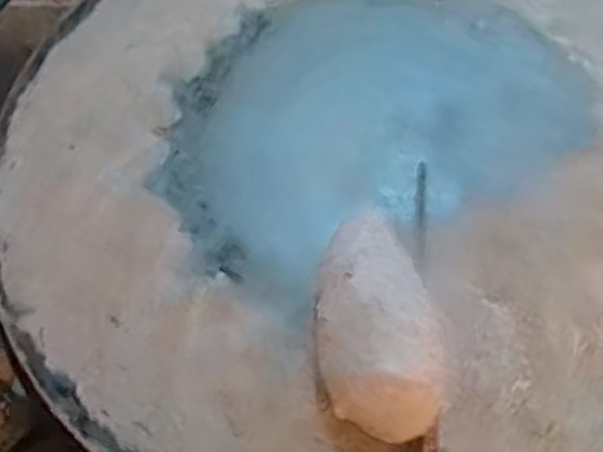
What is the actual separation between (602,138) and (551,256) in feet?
0.39

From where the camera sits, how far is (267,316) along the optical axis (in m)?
0.57

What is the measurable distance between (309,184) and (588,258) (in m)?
0.22

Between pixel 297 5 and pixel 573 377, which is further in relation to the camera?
pixel 297 5

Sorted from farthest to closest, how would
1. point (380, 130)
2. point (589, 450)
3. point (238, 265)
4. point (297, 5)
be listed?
point (297, 5) → point (380, 130) → point (238, 265) → point (589, 450)

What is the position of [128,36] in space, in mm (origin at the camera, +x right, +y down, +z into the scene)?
(-156, -172, 725)

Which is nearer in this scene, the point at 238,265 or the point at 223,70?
the point at 238,265

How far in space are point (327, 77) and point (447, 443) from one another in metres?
0.33

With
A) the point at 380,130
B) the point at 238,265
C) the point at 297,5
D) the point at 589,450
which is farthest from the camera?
the point at 297,5

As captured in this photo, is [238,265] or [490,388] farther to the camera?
[238,265]

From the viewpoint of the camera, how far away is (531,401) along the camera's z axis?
53.6 cm

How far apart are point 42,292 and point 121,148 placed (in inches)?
5.32

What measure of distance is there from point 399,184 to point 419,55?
142mm

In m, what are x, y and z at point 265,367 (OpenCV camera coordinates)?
(-0.025, 0.099, 0.557)

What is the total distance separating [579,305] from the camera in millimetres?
567

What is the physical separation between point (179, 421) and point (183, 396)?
18 mm

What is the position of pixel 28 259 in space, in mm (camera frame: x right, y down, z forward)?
(-210, 25, 621)

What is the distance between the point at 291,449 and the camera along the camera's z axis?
529 millimetres

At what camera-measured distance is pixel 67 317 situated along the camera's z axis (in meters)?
0.59

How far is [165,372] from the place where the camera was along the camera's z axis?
55.9 cm

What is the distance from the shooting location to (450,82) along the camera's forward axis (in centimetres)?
68.5

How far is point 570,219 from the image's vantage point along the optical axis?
0.60 m

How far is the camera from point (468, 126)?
0.66m
